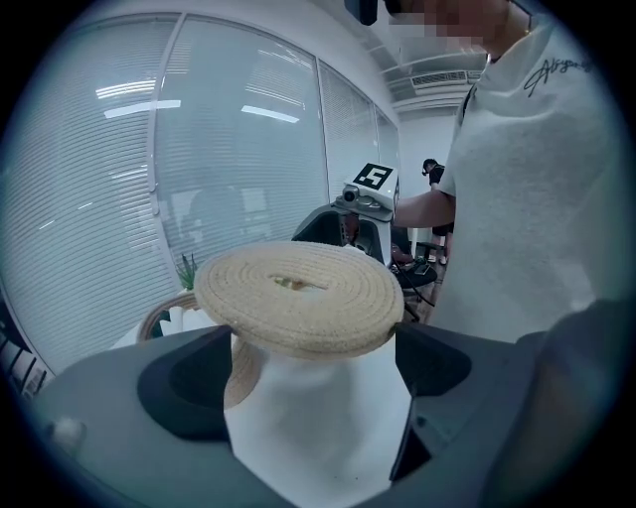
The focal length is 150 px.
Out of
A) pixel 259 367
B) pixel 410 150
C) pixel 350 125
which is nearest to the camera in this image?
pixel 259 367

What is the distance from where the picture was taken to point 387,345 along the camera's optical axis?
0.638ft

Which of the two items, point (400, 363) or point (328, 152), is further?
point (328, 152)

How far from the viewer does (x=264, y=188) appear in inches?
30.46

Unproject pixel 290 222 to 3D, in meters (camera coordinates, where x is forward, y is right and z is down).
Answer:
(0.950, -0.177, -0.197)

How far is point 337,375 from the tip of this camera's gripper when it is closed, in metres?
0.121

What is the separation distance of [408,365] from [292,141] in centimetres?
110.9

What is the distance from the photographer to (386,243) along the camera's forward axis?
7.68 inches

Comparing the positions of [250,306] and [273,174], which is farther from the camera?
[273,174]

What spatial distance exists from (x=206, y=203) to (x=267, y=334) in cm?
74.5

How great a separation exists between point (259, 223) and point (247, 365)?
762 millimetres

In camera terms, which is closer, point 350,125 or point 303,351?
point 303,351

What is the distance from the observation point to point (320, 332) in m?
0.091

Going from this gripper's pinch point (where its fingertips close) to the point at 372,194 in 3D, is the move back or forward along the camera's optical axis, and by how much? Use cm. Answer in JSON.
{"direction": "forward", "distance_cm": 11.4}

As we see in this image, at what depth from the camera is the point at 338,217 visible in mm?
264

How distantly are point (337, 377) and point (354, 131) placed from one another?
5.891 feet

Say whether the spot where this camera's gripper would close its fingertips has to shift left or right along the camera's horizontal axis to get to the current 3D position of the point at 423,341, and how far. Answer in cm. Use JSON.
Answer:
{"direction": "right", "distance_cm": 5.4}

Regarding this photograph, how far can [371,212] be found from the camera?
0.758ft

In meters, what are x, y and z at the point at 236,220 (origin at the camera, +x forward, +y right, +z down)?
(0.699, -0.417, -0.165)

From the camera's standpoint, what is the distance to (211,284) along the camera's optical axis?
11.0 cm

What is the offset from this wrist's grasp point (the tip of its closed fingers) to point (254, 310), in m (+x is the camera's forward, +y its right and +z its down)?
(-0.012, -0.053, -0.013)

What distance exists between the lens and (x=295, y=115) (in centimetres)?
78.2

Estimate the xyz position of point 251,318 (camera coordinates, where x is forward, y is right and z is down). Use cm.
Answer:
(9.2, -4.5, 4.5)

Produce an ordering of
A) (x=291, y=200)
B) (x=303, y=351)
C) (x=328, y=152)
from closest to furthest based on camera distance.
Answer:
(x=303, y=351), (x=291, y=200), (x=328, y=152)

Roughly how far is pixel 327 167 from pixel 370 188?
103.0 centimetres

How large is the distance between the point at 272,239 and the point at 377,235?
762 mm

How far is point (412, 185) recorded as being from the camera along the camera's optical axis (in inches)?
94.94
